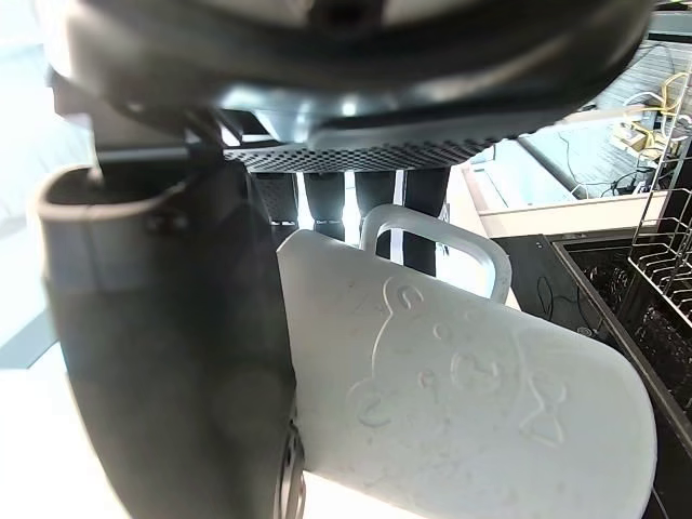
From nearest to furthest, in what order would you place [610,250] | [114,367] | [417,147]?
[114,367], [417,147], [610,250]

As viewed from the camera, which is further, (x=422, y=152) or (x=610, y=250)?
(x=610, y=250)

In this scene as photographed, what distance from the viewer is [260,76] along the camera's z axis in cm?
4.3

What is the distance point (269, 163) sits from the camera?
0.266ft

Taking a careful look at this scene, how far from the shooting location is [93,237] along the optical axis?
0.038m

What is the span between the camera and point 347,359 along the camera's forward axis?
0.237ft

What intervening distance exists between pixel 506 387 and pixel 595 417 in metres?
0.021

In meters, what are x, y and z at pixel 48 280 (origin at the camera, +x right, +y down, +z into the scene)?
(-0.036, 0.002, 0.039)

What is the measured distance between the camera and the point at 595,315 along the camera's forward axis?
17.34 inches

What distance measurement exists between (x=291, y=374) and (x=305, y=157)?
4.8 centimetres

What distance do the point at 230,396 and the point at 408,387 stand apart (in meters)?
0.037

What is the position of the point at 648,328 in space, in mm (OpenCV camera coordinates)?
(391, 81, 425)

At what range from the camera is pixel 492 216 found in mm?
670

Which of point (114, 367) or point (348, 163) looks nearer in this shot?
point (114, 367)

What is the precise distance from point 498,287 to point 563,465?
52mm

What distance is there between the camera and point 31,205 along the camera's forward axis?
3.8 cm

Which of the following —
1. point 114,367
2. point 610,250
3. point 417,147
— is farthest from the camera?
point 610,250

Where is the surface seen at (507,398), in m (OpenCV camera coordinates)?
(0.034, 0.029, 0.070)

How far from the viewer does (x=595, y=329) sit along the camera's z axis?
42.2cm

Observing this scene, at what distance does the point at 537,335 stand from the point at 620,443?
0.087 feet

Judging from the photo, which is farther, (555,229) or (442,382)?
(555,229)

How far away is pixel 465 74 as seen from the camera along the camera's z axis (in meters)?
0.046

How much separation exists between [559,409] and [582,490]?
15 millimetres
